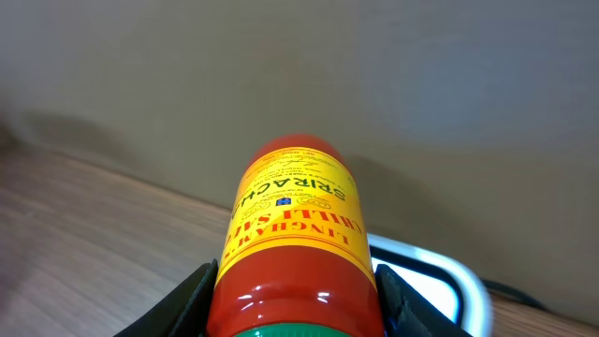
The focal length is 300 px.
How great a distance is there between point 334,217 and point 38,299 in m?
0.350

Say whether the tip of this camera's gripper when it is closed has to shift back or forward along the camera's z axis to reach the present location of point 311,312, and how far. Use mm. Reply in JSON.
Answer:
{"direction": "back", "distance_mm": 27}

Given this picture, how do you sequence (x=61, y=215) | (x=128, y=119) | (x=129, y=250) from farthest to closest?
(x=61, y=215), (x=128, y=119), (x=129, y=250)

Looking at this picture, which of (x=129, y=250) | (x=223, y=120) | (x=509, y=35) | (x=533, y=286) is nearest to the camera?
(x=509, y=35)

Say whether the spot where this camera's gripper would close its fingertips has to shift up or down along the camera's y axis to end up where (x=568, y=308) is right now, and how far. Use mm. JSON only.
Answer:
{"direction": "down", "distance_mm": 60}

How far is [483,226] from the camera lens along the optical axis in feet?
0.649

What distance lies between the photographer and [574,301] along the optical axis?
197 mm

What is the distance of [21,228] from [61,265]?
123 mm

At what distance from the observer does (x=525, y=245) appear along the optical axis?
0.190m

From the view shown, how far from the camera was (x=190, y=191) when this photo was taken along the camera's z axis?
14.94 inches

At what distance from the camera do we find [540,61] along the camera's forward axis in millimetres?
133

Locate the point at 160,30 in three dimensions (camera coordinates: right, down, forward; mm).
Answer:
(-109, -110, 242)

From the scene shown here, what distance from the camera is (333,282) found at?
7.4 centimetres

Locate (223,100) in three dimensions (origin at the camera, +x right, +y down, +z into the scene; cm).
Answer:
(-6.1, -5.6, 25.3)

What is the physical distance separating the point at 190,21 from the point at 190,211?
0.219 metres

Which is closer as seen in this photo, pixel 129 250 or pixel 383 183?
pixel 383 183

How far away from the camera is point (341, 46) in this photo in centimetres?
17.5

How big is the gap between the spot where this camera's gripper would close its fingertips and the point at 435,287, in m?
0.091

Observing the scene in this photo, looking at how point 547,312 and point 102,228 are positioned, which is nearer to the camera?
point 547,312

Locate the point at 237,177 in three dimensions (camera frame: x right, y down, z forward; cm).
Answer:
(-6.0, 1.0, 31.0)

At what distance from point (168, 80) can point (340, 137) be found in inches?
6.64

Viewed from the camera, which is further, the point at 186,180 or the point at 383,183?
the point at 186,180

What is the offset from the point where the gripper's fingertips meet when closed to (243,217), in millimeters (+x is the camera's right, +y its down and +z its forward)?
(-16, -19, 1)

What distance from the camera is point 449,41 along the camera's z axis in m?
0.146

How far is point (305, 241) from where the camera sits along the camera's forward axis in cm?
8.0

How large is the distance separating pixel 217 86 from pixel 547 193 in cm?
23.2

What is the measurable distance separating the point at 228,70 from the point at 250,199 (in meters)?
0.158
